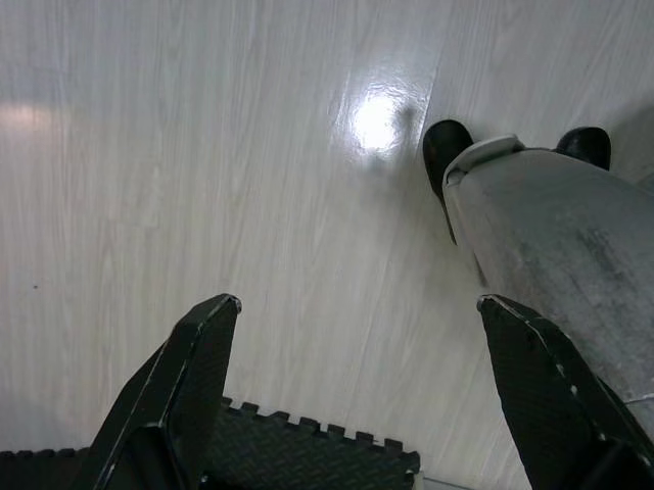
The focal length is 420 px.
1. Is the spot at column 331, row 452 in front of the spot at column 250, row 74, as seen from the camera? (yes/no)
No
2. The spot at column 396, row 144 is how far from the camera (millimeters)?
587 mm
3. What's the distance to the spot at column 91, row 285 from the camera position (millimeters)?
709 mm
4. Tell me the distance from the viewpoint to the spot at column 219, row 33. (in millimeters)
565 mm
